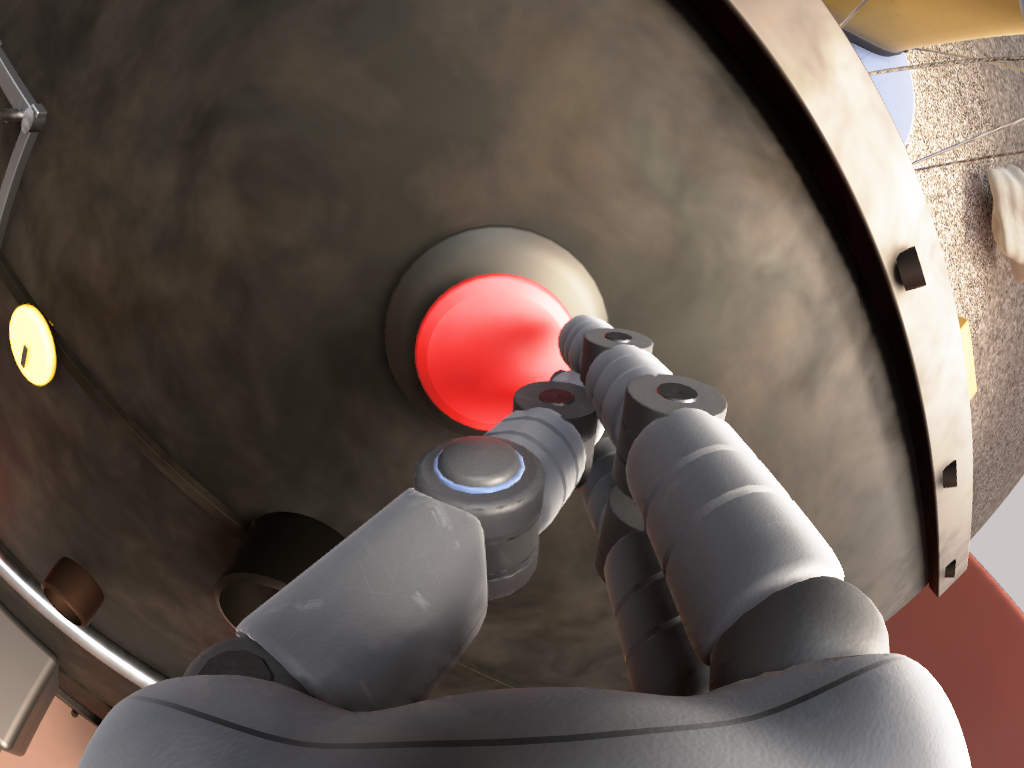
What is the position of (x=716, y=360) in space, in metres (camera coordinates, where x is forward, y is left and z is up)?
(0.228, -0.112, 0.013)

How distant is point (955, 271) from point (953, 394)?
57.18 inches

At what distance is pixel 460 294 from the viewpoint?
177 millimetres

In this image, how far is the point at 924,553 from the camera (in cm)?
33.7

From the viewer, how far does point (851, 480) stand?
0.896 ft

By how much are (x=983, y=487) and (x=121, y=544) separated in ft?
10.48

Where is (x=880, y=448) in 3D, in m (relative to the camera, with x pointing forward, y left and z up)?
(0.263, -0.287, -0.050)

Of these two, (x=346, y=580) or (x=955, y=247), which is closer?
(x=346, y=580)

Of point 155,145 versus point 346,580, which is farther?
point 155,145

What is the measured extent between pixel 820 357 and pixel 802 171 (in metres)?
0.11

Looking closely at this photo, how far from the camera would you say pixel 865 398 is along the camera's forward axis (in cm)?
24.4

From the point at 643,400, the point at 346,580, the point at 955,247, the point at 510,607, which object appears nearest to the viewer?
the point at 346,580

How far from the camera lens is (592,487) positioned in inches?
4.85

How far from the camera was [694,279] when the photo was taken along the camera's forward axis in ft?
0.69

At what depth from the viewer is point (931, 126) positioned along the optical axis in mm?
769

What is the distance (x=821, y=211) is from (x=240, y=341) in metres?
0.33

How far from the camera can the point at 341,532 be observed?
266 millimetres

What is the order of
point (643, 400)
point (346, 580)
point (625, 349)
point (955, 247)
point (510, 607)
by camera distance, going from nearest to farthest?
1. point (346, 580)
2. point (643, 400)
3. point (625, 349)
4. point (510, 607)
5. point (955, 247)

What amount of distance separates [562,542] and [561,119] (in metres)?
0.24

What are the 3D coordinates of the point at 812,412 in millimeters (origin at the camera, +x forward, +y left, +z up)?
(245, -195, -19)

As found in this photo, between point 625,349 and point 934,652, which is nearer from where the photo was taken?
point 625,349

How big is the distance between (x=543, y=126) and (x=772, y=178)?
0.12m

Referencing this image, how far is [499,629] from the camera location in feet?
1.02
